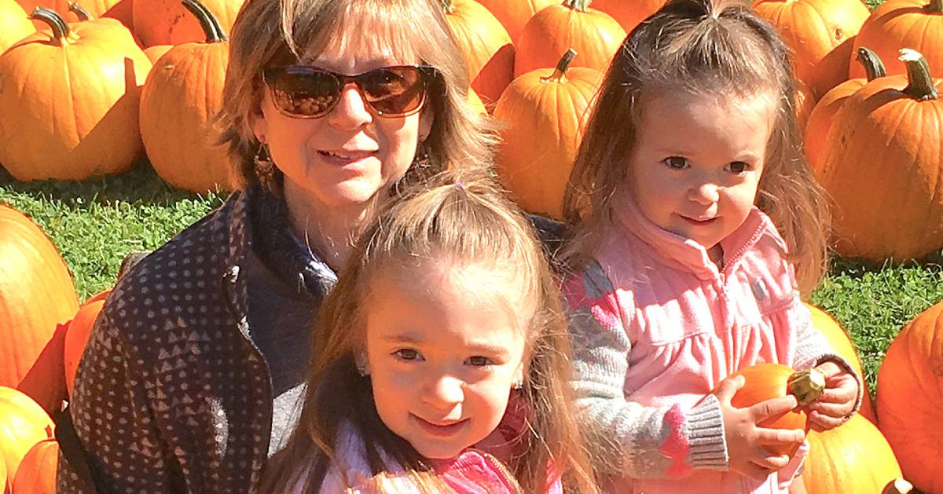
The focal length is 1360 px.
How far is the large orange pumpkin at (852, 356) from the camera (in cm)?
422.3
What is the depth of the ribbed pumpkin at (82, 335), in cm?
449.6
